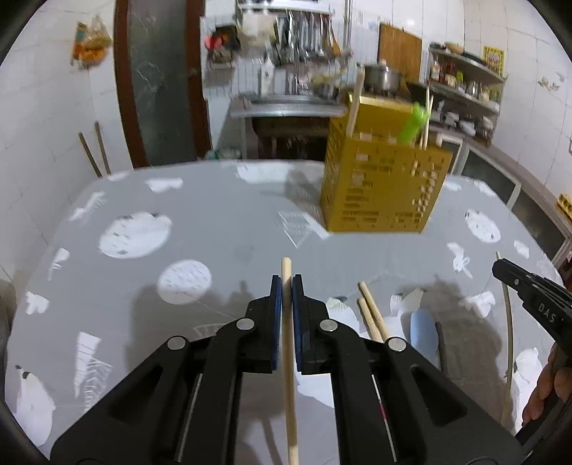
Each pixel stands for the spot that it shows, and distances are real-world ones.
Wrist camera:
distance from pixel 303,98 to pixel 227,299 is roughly 122 cm
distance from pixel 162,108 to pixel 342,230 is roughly 150 cm
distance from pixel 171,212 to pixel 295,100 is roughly 102 cm
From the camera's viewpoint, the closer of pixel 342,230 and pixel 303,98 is pixel 342,230.
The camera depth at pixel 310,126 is 98 cm.
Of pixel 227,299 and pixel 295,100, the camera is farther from pixel 295,100.
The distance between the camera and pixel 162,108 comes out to 116 cm.
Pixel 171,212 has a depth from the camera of 30 cm.
